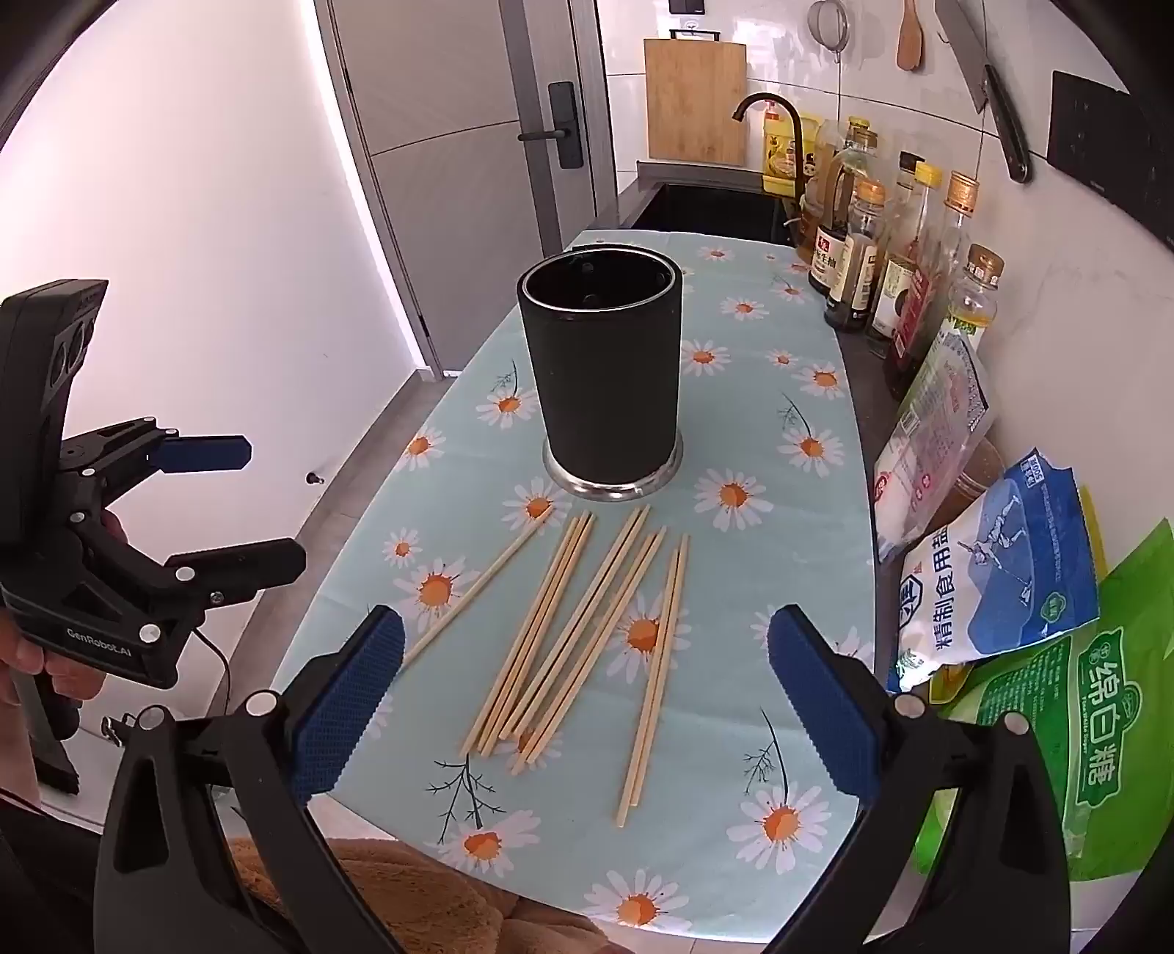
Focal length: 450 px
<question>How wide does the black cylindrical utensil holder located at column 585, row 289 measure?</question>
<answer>About 0.097 metres.</answer>
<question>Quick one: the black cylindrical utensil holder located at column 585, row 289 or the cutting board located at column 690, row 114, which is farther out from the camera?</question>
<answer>That would be the cutting board.</answer>
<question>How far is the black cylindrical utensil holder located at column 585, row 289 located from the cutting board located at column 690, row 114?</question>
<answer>0.973 metres or so.</answer>
